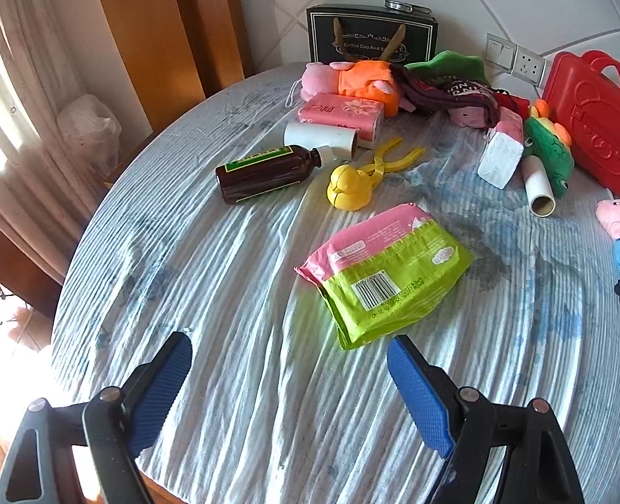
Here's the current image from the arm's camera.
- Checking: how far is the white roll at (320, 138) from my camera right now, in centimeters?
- Its depth is about 36.4 centimeters.
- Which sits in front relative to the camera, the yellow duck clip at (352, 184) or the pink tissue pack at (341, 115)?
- The yellow duck clip, by the look of it.
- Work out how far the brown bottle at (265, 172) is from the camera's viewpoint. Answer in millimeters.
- The depth is 325 millimeters.
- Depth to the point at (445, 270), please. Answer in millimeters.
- I'd say 250 millimeters.
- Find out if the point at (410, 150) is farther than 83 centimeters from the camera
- no
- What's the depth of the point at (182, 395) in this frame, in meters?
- Close to 0.221 meters.
